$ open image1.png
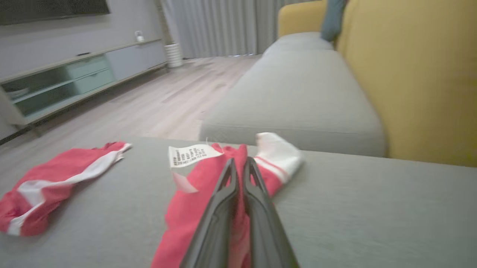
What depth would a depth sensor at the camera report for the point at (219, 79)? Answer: Approximately 2.21m.
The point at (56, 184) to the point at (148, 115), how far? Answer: Approximately 1.44m.
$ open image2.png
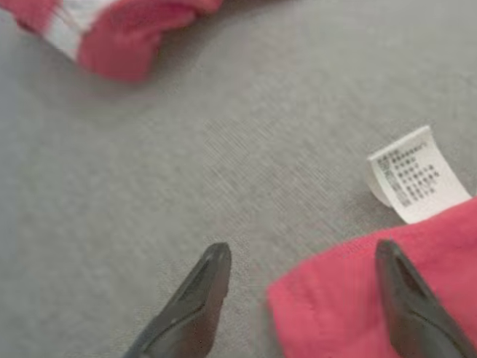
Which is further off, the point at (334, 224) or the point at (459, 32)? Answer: The point at (459, 32).
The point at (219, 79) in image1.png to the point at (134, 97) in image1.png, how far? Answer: Approximately 1.01m.
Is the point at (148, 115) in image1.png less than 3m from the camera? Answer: Yes.
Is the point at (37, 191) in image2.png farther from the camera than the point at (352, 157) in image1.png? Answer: No.
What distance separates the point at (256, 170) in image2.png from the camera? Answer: Approximately 0.15m.
